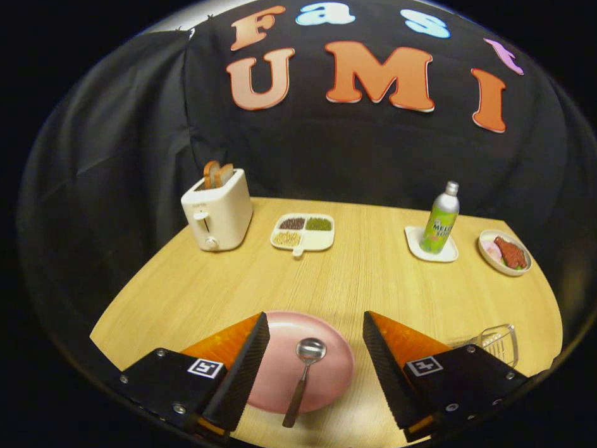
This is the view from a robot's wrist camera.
**Distance of the cream toaster at pixel column 218, row 214 from the lens? Measure in inches.**
17.2

**How far does the green bottle at pixel column 441, row 220 sit from the cream toaster at pixel column 218, row 214? Measure in inches.**
19.3

**Could you check if the spoon at pixel column 303, row 375 is closer to the camera than 20 in? Reply YES or NO.**
YES

**Tell me the distance between the camera and point column 205, row 139. Measure in inches.**
31.7

**camera to the green bottle at pixel column 441, row 220 distance pls
Measure in inches.**
14.8

